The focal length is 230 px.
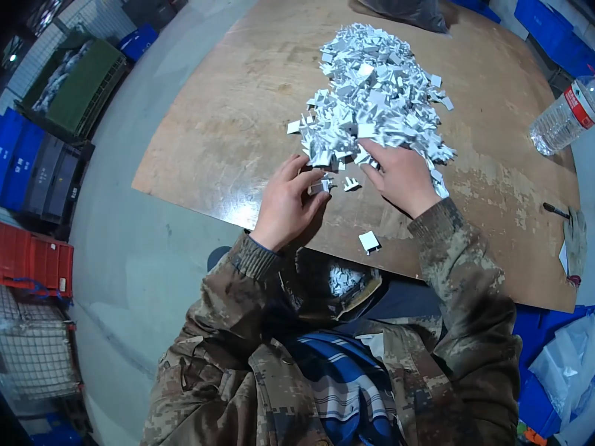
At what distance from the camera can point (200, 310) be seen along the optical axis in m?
0.323

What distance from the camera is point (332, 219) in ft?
1.236

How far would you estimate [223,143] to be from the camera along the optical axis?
455mm

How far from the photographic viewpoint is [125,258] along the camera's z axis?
4.139ft

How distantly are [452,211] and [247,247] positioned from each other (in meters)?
0.308

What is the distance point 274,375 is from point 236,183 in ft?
1.119

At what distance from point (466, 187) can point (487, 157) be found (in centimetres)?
10.8

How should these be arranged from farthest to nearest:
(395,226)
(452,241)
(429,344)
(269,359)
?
(429,344) > (395,226) > (269,359) > (452,241)

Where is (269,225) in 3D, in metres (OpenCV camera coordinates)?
(-0.042, 0.003, 0.345)

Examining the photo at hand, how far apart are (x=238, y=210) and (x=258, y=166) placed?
0.093 meters

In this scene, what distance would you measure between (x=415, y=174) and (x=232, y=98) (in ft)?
1.468

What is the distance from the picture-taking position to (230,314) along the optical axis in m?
0.331

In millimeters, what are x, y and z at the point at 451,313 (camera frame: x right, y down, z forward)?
(238, 142, 277)

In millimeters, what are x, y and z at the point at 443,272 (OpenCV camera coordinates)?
(207, 71, 273)

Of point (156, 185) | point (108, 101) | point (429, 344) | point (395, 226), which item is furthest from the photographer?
point (108, 101)

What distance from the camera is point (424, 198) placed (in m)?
0.295

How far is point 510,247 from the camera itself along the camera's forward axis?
299 mm

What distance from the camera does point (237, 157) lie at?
0.442 meters

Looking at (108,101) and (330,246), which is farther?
(108,101)

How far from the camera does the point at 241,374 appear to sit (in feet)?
0.866

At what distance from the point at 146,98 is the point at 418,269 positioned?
8.086ft

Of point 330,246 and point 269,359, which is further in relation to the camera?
point 330,246

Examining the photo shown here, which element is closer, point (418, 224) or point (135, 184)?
point (418, 224)
